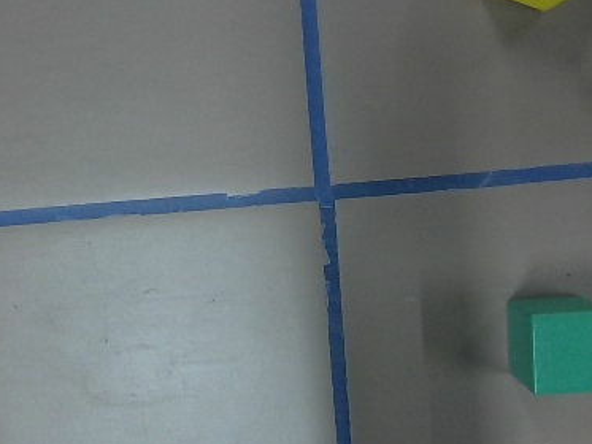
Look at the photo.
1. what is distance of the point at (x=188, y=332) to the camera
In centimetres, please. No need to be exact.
About 48 centimetres from the camera.
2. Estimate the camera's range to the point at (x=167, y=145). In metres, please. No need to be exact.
Its depth is about 0.47 metres.
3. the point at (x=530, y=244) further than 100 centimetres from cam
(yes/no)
No.
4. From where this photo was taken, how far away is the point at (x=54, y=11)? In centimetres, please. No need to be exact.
It's roughly 46 centimetres from the lens.
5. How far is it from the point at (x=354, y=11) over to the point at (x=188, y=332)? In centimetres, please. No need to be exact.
Best guess: 23 centimetres.
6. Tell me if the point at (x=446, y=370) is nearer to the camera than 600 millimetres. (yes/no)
Yes.
